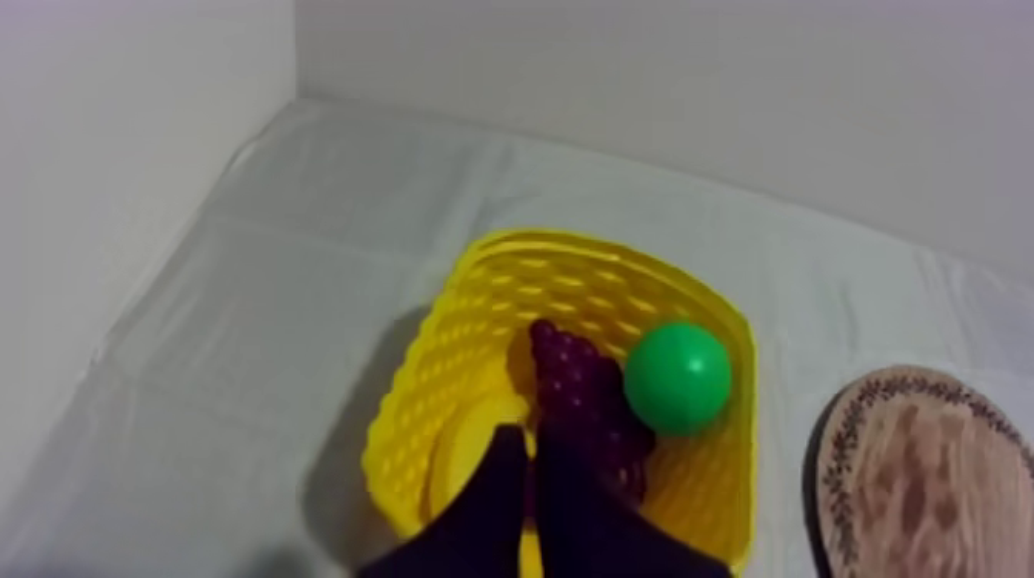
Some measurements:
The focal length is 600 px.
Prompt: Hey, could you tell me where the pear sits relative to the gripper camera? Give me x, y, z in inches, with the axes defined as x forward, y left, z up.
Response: (13.2, -3.7, -1.9)

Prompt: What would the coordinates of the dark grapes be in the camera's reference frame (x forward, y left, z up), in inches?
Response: (14.8, -1.4, -2.3)

